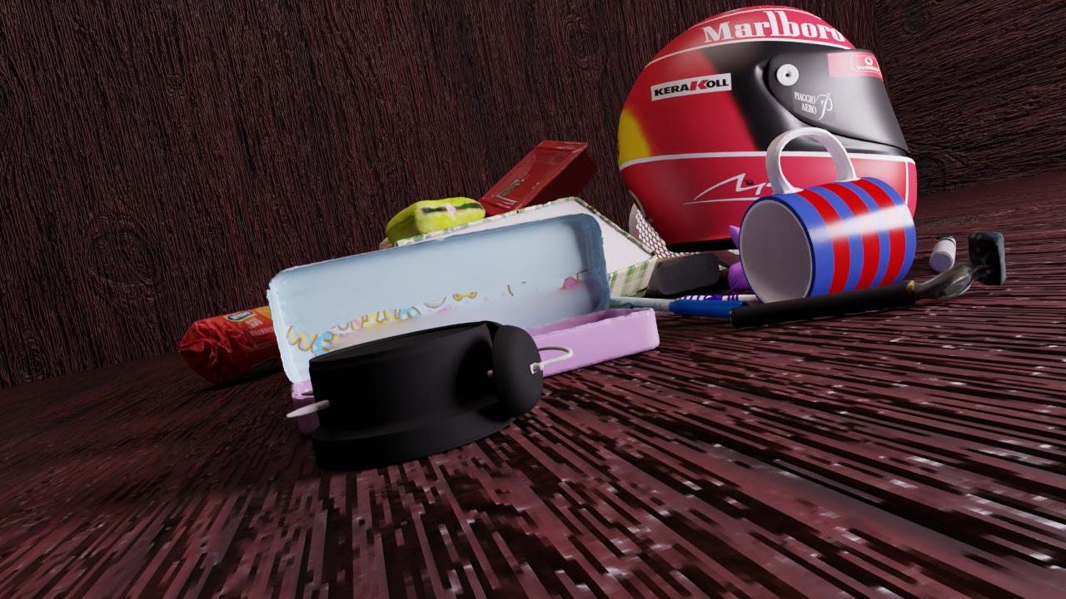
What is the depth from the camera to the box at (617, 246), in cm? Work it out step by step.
Opposite edges: (404, 239), (644, 295)
True size parallel to the image plane ≈ 20.1 cm
Size in pixels = √((644 - 404)² + (295 - 239)²) = 246 px
Focal length ≈ 760 px
Depth = focal length × true size / size in pixels = 760 × 20.1 / 246 = 62.1 cm
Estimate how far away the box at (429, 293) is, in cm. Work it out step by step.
Opposite edges: (285, 374), (650, 310)
True size parallel to the image plane ≈ 21.8 cm
Size in pixels = √((650 - 285)² + (374 - 310)²) = 371 px
Depth = focal length × true size / size in pixels = 760 × 21.8 / 371 = 44.7 cm
